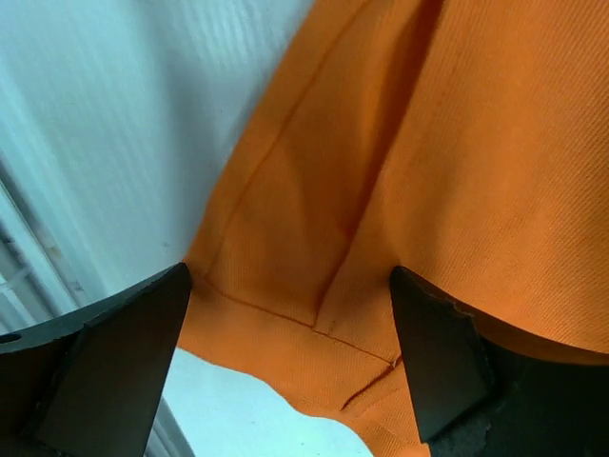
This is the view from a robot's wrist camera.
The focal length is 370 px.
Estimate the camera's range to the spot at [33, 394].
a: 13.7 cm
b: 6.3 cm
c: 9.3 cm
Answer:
b
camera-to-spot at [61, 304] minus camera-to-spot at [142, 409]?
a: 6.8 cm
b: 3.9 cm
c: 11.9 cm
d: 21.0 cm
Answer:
a
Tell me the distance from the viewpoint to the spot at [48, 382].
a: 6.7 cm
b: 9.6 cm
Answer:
a
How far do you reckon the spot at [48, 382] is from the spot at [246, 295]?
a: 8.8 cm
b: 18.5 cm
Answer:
a
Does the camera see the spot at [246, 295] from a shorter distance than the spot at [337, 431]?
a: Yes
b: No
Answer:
a
